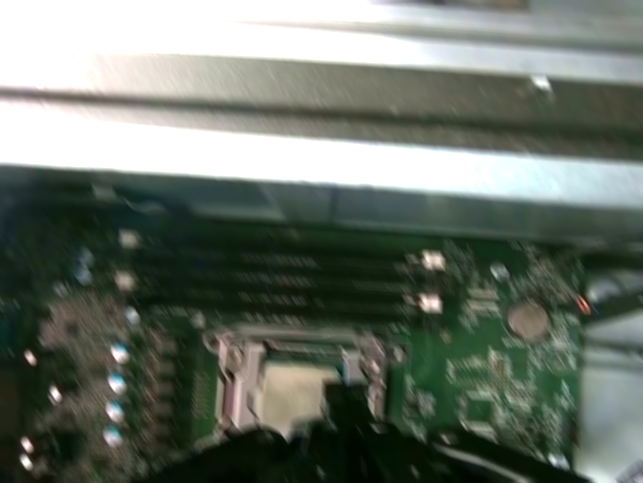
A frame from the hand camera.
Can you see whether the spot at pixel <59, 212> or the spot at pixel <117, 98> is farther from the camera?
the spot at pixel <59, 212>
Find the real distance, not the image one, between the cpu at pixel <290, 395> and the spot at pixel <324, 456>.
roughly 10.4 centimeters
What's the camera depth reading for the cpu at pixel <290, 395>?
roughly 19.6 centimeters
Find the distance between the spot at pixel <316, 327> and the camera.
roughly 20.5 centimeters
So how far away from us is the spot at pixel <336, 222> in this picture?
roughly 19.7 centimeters
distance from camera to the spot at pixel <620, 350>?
roughly 22.0 centimeters
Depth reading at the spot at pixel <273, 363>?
roughly 19.8 centimeters
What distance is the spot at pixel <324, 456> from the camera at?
roughly 9.6 centimeters
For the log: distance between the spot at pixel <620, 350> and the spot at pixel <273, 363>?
roughly 19.3 centimeters
